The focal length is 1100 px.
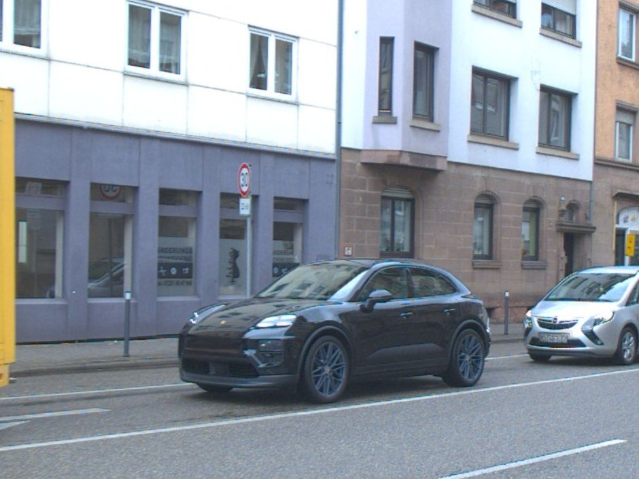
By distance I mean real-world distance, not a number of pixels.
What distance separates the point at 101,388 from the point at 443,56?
15.4m

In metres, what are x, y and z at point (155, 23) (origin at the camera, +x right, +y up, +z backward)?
(-3.13, 3.91, -21.03)

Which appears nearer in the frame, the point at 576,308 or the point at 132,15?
the point at 576,308

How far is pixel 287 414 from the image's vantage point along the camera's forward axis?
1154 centimetres

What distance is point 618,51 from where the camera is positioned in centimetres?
3565

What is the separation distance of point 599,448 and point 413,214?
710 inches

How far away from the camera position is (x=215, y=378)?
1245 cm

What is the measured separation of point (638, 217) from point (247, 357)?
27.9 m

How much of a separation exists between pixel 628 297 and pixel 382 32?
382 inches

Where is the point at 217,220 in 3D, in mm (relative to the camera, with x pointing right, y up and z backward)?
(-2038, 363, -22086)

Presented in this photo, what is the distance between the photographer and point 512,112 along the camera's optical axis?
31.0 meters

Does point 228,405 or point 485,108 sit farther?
point 485,108

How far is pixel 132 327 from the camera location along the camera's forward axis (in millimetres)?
18103

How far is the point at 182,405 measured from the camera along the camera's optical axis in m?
12.1

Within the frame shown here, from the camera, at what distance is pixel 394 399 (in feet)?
42.7

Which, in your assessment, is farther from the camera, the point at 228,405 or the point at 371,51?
the point at 371,51

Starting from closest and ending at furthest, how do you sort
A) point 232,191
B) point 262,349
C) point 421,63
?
point 262,349, point 232,191, point 421,63

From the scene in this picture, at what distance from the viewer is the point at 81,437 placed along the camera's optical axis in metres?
9.63

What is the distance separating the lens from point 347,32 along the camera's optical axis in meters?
25.2

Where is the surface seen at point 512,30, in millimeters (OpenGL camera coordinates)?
(5379, 5532, -30545)

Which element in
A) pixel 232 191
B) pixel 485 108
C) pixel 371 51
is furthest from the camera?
pixel 485 108

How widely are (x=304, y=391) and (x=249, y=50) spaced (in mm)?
12048

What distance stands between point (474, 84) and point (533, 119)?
3.14 m
